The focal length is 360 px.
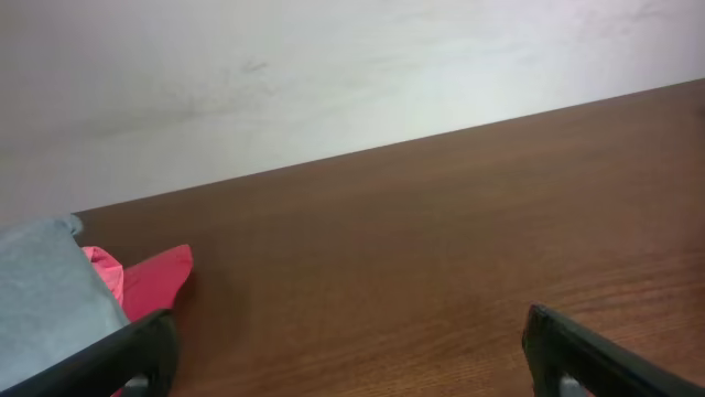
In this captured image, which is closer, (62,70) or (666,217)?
(666,217)

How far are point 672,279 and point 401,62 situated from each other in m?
0.443

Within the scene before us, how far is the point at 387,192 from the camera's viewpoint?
1.626ft

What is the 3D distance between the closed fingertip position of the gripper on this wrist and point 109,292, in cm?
23.7

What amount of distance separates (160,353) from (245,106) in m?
0.534

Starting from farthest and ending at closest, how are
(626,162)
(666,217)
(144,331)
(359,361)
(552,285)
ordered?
(626,162)
(666,217)
(552,285)
(359,361)
(144,331)

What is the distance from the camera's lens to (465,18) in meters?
0.557

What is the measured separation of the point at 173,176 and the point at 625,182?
0.659 meters

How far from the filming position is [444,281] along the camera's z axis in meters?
0.335

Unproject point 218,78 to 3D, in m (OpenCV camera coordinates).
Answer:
(-0.207, -0.184, 0.545)

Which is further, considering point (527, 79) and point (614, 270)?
point (527, 79)

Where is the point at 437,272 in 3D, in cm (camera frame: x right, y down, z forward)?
(8.1, 7.1, 34.7)

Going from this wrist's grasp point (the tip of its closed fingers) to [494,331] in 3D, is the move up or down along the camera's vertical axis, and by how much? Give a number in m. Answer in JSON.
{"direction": "down", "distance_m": 0.071}

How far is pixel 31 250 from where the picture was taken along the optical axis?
0.936 ft

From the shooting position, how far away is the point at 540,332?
8.7cm

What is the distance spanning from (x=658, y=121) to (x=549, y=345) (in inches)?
25.52

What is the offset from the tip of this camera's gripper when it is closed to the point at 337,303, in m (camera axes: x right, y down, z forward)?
(-0.014, 0.063, 0.238)

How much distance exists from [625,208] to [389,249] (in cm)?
25.9

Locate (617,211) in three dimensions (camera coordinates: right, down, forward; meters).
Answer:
(0.284, 0.013, 0.381)

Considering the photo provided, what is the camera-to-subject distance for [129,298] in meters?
0.336

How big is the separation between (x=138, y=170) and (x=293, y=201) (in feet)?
0.944

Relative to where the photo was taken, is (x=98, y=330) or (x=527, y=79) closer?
(x=98, y=330)

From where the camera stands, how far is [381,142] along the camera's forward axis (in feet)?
2.079

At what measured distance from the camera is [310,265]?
388 millimetres

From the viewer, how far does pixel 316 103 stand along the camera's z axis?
58.4 cm

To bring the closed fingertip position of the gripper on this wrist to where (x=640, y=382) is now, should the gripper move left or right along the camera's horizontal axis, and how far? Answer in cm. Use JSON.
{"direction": "right", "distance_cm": 4.8}

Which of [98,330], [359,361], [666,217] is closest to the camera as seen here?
[98,330]
